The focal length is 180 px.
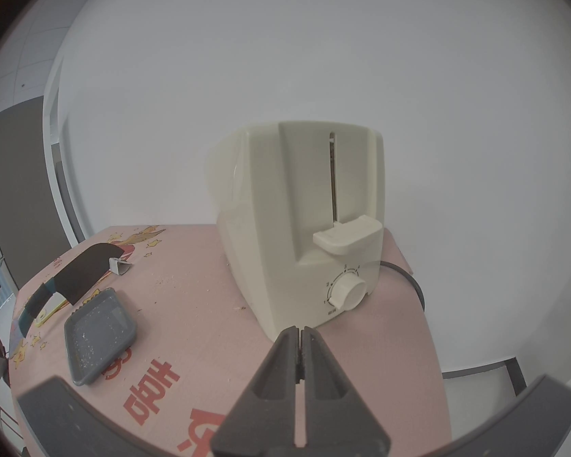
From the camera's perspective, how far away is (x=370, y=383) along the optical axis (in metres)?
0.087

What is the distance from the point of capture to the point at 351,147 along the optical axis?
109mm

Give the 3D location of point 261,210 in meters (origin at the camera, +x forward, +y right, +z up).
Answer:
(0.087, -0.012, 0.009)

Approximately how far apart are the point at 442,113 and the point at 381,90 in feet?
0.368

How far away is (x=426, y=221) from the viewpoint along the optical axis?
28.1cm

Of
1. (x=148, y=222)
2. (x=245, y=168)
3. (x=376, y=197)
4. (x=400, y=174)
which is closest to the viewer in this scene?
(x=245, y=168)

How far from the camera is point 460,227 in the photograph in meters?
0.255

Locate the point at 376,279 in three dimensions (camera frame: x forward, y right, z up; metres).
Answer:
(0.169, 0.097, -0.054)

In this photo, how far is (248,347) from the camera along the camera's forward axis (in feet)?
0.430

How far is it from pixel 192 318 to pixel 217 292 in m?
0.044

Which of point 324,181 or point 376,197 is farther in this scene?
point 376,197

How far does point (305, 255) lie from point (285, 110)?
0.287 meters

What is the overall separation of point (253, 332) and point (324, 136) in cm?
16.5

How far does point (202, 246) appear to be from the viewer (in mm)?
327

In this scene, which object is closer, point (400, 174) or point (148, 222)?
point (400, 174)

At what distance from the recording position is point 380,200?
0.132 meters

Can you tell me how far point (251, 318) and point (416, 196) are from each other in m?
0.331

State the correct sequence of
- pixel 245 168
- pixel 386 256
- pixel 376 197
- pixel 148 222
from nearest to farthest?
pixel 245 168 < pixel 376 197 < pixel 386 256 < pixel 148 222

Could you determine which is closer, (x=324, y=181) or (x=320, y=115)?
(x=324, y=181)

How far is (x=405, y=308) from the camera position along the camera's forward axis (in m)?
0.142

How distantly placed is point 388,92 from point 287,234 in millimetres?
306

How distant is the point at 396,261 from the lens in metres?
0.215

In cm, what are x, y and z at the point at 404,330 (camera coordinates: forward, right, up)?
(11.9, 10.2, -8.8)
